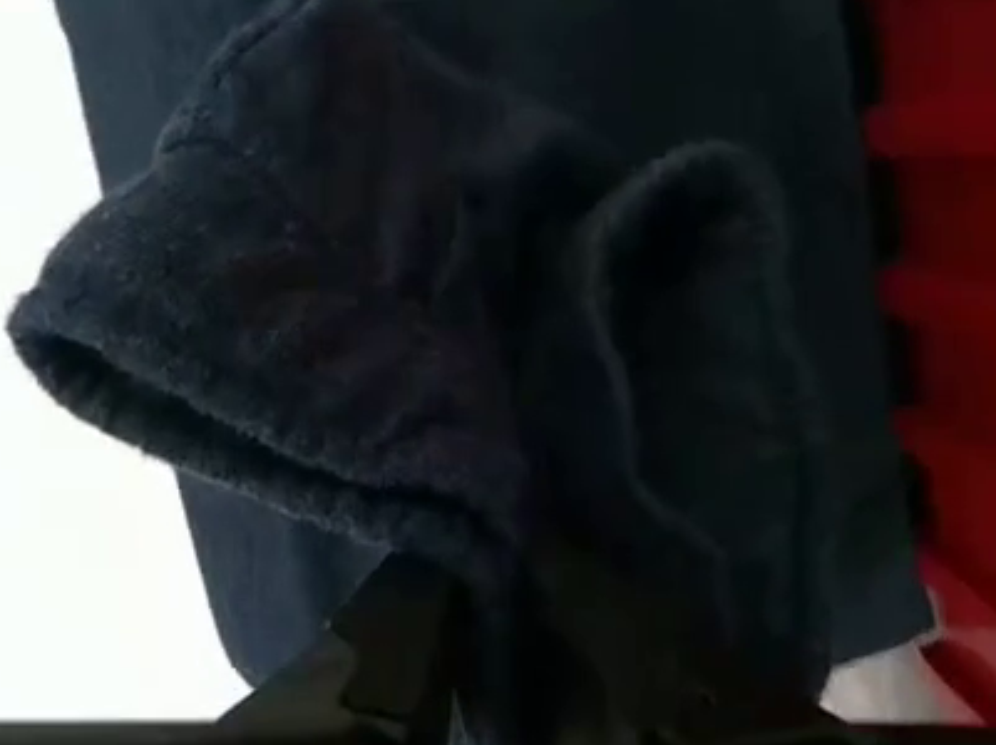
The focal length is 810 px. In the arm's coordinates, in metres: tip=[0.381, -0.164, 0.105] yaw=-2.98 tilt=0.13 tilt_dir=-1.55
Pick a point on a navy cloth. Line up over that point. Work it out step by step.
Navy cloth: at (510, 569)
Where the gripper would land: (431, 399)
Error right in the picture ~ 0.002 m
Error up in the picture ~ 0.005 m (measured parallel to the ground, though from here the point appears below the landing spot)
Picture right, in the arm's axes = (cos(yaw), sin(yaw)) = (cos(-2.98), sin(-2.98)) = (-0.987, -0.161)
Picture up, in the arm's axes = (-sin(yaw), cos(yaw)) = (0.161, -0.987)
Move = error right * picture right + error up * picture up = 0.002 * (-0.987, -0.161) + 0.005 * (0.161, -0.987) = (-0.001, -0.005) m
Goal = tip + move = (0.381, -0.164) + (-0.001, -0.005) = (0.380, -0.169) m
Distance to move = sqrt((-0.001)**2 + (-0.005)**2) = 0.005 m
Lined up to begin with (within 0.02 m)? 0.005 < 0.02, so yes
